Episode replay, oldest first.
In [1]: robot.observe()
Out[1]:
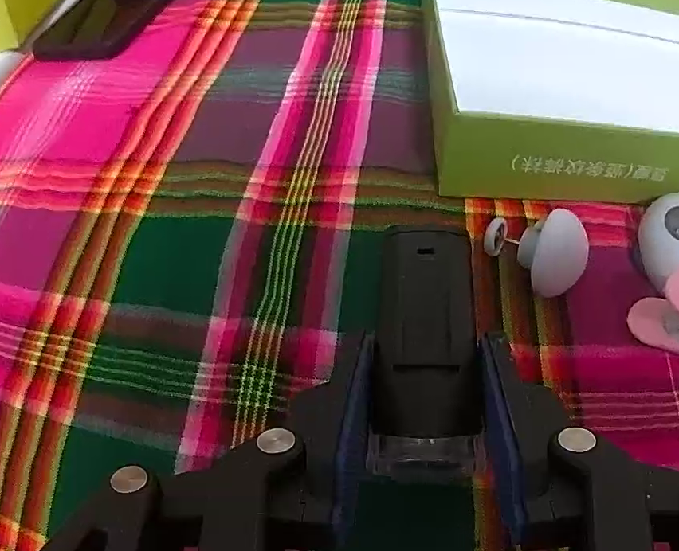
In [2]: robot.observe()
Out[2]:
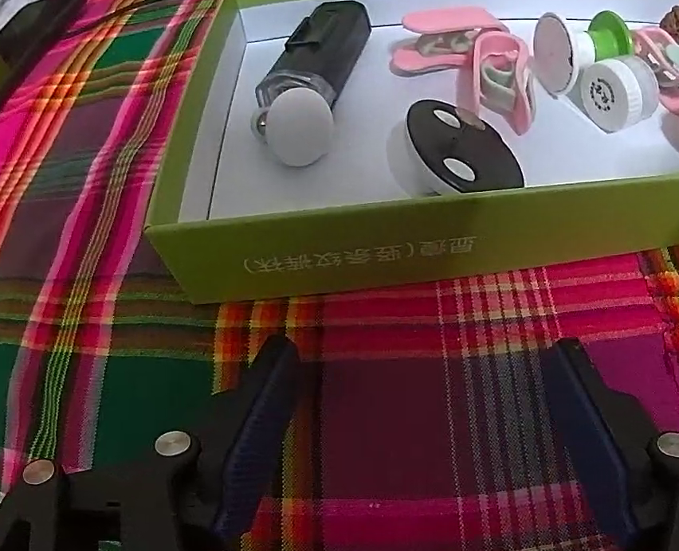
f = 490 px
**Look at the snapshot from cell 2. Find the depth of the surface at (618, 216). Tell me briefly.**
Looks like 11.4 cm.

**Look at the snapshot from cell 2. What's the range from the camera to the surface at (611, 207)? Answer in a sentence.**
That's 11.1 cm.

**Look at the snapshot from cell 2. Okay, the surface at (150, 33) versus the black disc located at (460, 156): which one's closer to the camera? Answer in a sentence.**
It's the black disc located at (460, 156).

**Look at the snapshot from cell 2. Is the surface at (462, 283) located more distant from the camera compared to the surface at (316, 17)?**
no

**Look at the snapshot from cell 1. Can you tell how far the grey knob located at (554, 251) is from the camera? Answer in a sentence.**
Its depth is about 12.4 cm.

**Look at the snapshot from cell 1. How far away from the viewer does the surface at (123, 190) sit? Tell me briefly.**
17.3 cm or so.

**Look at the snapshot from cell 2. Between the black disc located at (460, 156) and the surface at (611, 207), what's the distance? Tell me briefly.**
Somewhere around 4.6 cm.

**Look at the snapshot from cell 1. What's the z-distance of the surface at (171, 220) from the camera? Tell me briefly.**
Maybe 16.4 cm.

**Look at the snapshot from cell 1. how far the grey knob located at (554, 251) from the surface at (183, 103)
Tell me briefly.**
Roughly 16.5 cm in a straight line.

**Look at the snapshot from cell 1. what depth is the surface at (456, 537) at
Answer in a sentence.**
That's 10.4 cm.

